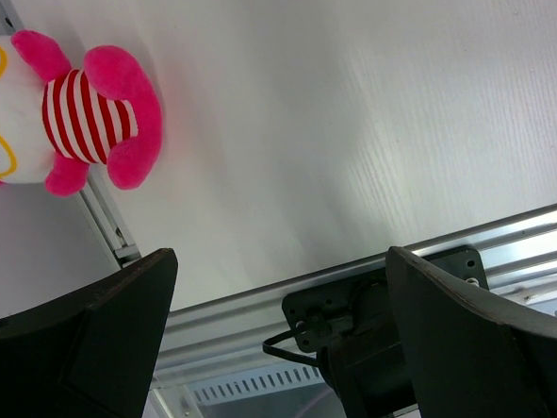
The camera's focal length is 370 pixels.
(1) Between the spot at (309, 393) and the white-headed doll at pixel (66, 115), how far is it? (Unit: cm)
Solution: 37.9
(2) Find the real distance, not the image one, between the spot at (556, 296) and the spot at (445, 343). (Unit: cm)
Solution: 34.3
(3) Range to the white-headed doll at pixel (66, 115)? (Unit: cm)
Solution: 29.2
